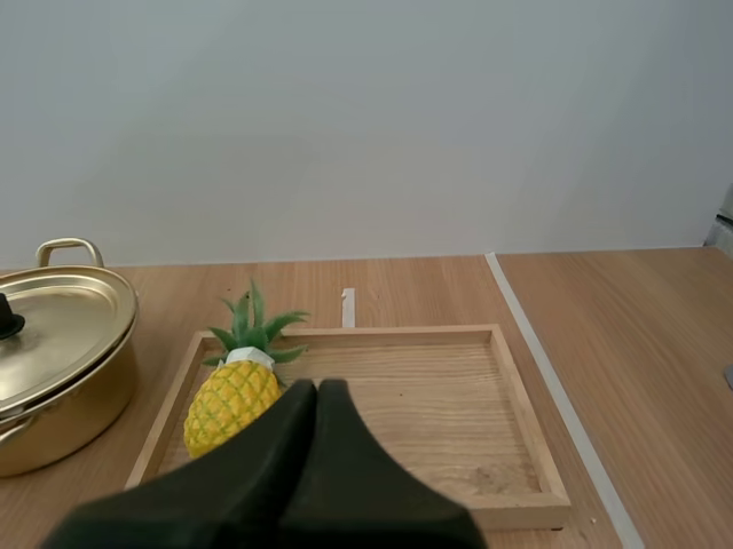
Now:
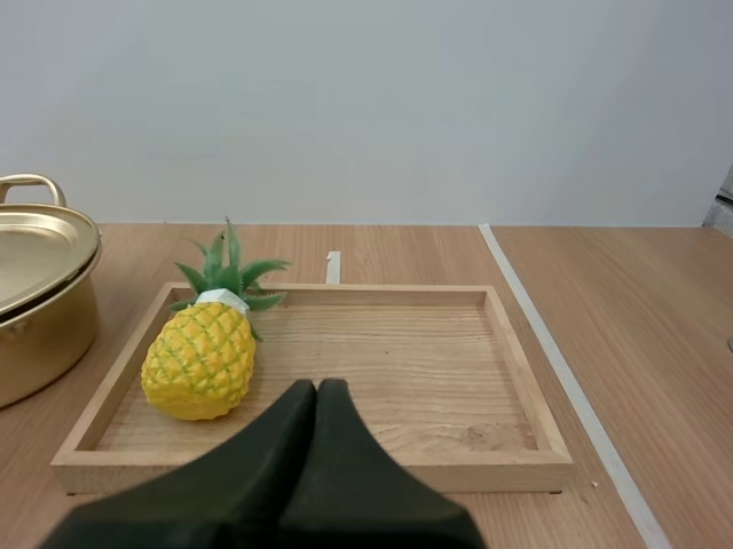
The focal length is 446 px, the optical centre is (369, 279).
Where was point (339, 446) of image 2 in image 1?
on the gripper
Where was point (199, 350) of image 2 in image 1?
[235, 412]
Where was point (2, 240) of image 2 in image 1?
[52, 305]
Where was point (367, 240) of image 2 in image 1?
[378, 275]
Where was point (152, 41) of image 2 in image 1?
[173, 105]
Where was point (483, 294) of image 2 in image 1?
[489, 333]
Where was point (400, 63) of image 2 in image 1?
[404, 112]
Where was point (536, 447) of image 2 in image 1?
[538, 487]
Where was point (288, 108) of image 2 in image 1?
[300, 157]
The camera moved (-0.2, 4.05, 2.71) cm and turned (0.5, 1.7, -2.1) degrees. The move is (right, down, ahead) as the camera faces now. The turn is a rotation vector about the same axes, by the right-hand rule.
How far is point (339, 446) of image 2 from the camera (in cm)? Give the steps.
Same point in image 1: it moves with the camera, so can't triangulate
Depth by eye ≈ 7.9 cm
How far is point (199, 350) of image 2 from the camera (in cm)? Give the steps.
Same point in image 1: (235, 412)
Lens distortion: small
Corrected for the turn = (235, 412) rotated by (-0.5, -1.7, 2.1) degrees = (215, 412)
Shift in y = 412 - 350 = 62 px
Pixels from centre = 412 - 279 = 133 px
Depth = (focal length × move down - pixels from centre × move ahead) / shift = (446 × 4.05 - 133 × 2.71) / 62 = (1806.3 - 360.43) / 62 = 1445.87 / 62 = 23.3 cm
